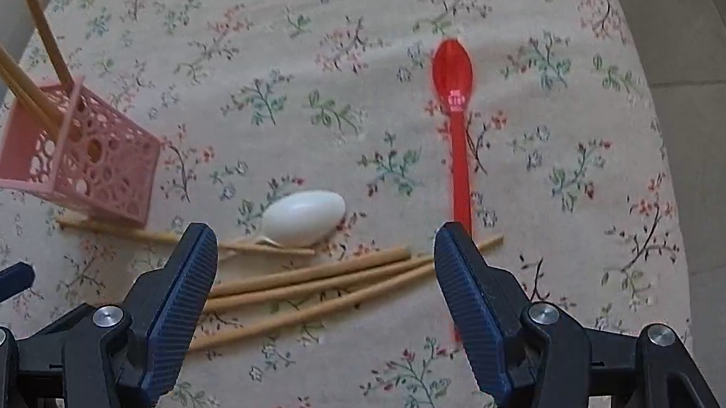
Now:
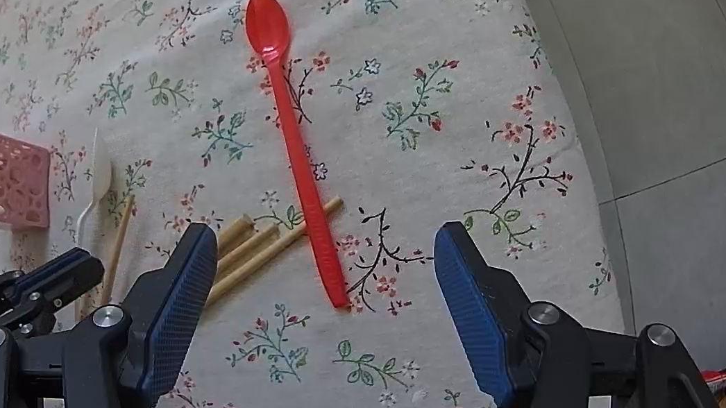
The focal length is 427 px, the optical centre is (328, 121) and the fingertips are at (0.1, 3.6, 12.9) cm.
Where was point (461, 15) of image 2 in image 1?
[615, 104]
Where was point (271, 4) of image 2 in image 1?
[462, 57]
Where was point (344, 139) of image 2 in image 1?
[514, 193]
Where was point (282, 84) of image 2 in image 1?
[461, 133]
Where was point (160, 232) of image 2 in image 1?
[306, 253]
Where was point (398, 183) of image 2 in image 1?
[555, 238]
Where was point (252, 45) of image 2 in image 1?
[437, 90]
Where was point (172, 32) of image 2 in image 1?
[337, 55]
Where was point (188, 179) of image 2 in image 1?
[348, 205]
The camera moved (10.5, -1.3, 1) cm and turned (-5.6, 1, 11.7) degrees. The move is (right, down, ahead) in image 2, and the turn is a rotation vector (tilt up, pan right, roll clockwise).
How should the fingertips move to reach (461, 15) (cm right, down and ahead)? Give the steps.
In image 1: (615, 104)
Lens distortion: too large to triangulate
Depth by eye: about 22.7 cm
Right of the camera: about 7.5 cm
Down from the camera: about -6.0 cm
From the fingertips = (right, down, depth) - fingertips = (7.5, -6.0, 22.7) - (0.1, 3.6, 12.9) = (7.4, -9.6, 9.8) cm
Between the fingers? no
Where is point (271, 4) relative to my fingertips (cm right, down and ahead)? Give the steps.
In image 1: (462, 57)
Lens distortion: small
With the camera's turn undone = (462, 57) rotated by (5.6, -1, -11.7) degrees = (437, -12)
Parallax in x = 437 - 271 = 166 px
Pixels from centre = 437 - 328 = 109 px
Depth = (focal length * move right - pixels from centre * move ahead) / parallax = (427 * 10.5 - 109 * 1) / 166 = (4483.5 - 109) / 166 = 4374.5 / 166 = 26.4 cm
Right of the camera: about -3.6 cm
Down from the camera: about -7.5 cm
From the fingertips = (right, down, depth) - fingertips = (-3.6, -7.5, 26.4) - (0.1, 3.6, 12.9) = (-3.7, -11.1, 13.5) cm
Between the fingers? no
